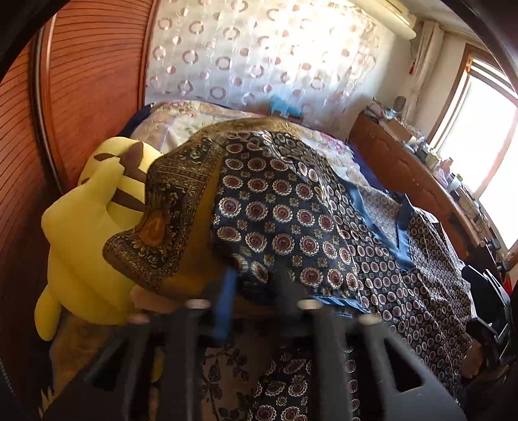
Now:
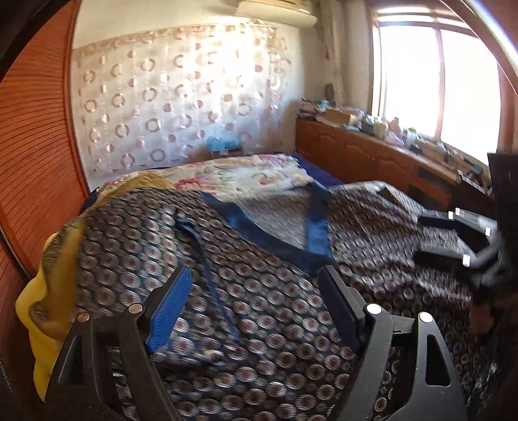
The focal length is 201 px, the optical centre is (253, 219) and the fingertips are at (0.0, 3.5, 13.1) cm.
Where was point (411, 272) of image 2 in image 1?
[445, 296]
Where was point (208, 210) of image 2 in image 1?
[338, 184]
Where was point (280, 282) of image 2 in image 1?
[389, 271]
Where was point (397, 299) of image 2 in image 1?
[439, 310]
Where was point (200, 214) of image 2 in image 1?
[335, 186]
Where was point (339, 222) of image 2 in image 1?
[413, 237]
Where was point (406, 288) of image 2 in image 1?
[443, 306]
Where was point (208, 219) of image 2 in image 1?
[340, 193]
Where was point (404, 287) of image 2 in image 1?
[443, 304]
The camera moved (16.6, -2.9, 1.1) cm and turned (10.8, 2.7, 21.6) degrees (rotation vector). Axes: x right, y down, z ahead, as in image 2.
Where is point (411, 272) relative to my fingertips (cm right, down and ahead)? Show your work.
Match in image 1: (445, 296)
Lens distortion: too large to triangulate
Depth by eye ≈ 20.3 cm
Right of the camera ≈ 21.5 cm
Down from the camera ≈ 7.3 cm
Offset = (right, down, depth) − fingertips = (21.5, 7.3, 20.3) − (0.0, 3.5, 13.1) = (21.5, 3.8, 7.2) cm
Would the fingertips close on that exact spot? no
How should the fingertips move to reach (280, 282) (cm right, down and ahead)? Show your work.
Match in image 1: (389, 271)
Lens distortion: too large to triangulate
Depth by eye ≈ 21.0 cm
Right of the camera ≈ 2.9 cm
Down from the camera ≈ 6.9 cm
Offset = (right, down, depth) − fingertips = (2.9, 6.9, 21.0) − (0.0, 3.5, 13.1) = (2.9, 3.4, 7.9) cm
Would the fingertips close on that exact spot? no
